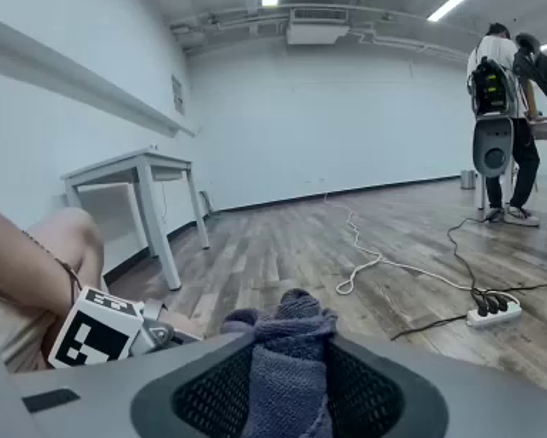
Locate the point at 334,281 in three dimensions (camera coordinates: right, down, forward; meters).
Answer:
(0.285, 0.297, 0.969)

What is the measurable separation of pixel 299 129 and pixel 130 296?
3280 millimetres

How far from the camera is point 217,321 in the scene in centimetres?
82.2

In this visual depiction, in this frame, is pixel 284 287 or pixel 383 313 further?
pixel 284 287

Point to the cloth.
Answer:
[282, 414]

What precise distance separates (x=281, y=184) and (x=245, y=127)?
112.7 cm

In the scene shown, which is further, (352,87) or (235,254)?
(352,87)

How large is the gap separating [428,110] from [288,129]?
272.2cm

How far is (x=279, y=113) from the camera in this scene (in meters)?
3.398

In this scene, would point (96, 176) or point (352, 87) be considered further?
point (352, 87)

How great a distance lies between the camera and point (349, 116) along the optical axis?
11.046ft

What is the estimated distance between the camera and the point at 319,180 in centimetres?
358.8

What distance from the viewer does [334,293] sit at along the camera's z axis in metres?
0.877

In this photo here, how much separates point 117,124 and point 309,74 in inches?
118.59

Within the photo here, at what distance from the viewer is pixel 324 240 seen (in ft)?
5.159

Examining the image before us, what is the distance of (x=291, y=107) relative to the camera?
337.3 centimetres

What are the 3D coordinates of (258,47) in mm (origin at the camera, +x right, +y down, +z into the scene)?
(-296, -2925, 3170)

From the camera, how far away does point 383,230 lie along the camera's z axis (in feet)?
5.028
